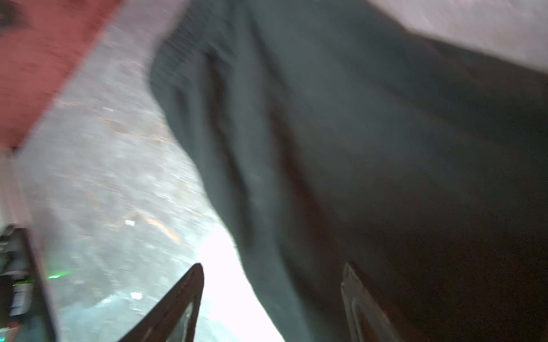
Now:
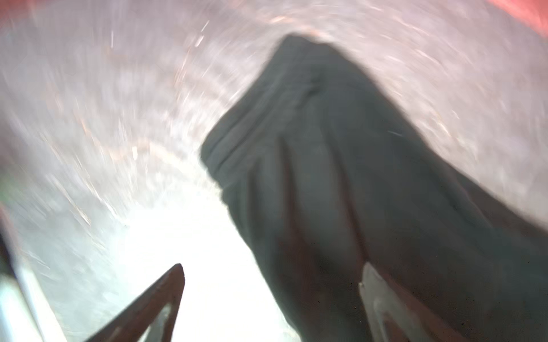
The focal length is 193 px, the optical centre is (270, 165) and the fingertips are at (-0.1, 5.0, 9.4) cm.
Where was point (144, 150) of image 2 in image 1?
[137, 217]
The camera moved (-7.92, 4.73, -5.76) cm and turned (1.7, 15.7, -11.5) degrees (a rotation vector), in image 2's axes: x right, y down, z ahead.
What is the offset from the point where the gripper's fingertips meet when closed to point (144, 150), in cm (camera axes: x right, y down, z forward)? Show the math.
Same point in image 1: (137, 217)
Lens distortion: small
Without the rotation = (137, 217) rotated by (-1.7, -15.7, 11.5) degrees = (24, 197)
Disparity in x = 24 − 144 = -120 px
Pixels from centre = 24 − 270 = -246 px
Depth = (focal length × move right − pixels from centre × move ahead) ÷ disparity = (193 × (-7.92) − (-246) × (-5.76)) ÷ (-120) = (-1528.56 − 1416.96) ÷ (-120) = -2945.52 ÷ (-120) = 24.5 cm
Right of the camera = (x − centre x) × depth ÷ focal length = (144 − 270) × 24.5 ÷ 193 = -16.0 cm
Down from the camera = (y − centre y) × depth ÷ focal length = (150 − 165) × 24.5 ÷ 193 = -1.9 cm
From the fingertips = (right, down, depth) − fingertips = (-16.0, -1.9, 24.5) − (-0.1, 5.0, 9.4) = (-15.9, -6.9, 15.1) cm
Would closing now pinch that exact spot? no
